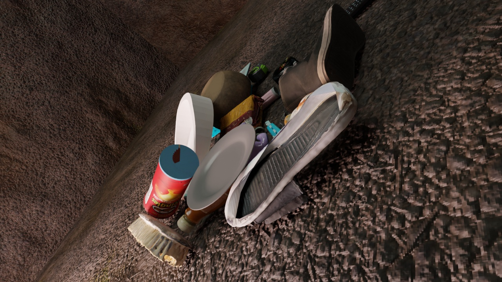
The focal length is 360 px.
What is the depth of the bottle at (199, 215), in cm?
68.3
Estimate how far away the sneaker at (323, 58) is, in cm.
66.0
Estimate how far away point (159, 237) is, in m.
0.713
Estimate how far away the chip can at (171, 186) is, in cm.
80.5
